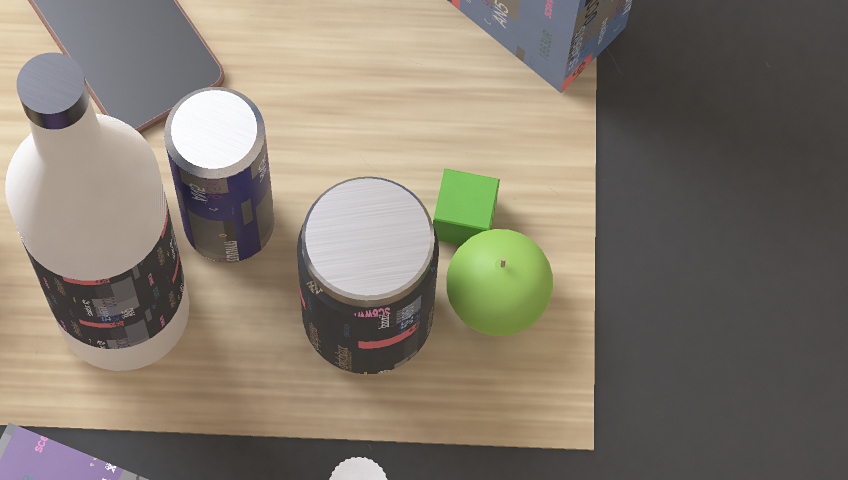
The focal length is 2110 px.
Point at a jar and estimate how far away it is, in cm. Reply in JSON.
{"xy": [367, 274], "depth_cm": 109.2}
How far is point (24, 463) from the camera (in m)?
1.17
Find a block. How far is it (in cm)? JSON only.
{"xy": [464, 206], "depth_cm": 120.7}
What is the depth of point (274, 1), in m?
1.29
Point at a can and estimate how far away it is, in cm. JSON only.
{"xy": [221, 173], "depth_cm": 110.4}
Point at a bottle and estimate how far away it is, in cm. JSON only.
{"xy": [95, 222], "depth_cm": 101.4}
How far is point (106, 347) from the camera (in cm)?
116.1
